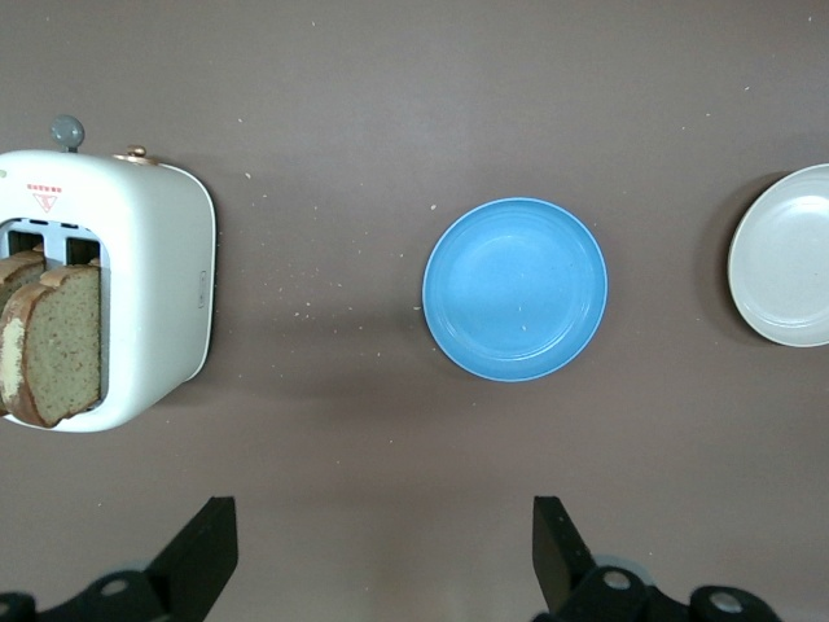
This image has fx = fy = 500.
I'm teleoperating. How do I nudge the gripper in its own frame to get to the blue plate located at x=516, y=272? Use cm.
right: 11.6, up: 7.6, forward: 39.6
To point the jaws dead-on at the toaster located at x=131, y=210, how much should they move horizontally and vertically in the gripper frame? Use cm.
left: 20.8, up: 12.3
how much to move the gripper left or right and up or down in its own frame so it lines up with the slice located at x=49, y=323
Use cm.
left: 23.9, up: 4.2
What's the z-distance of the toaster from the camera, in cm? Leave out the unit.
37.8
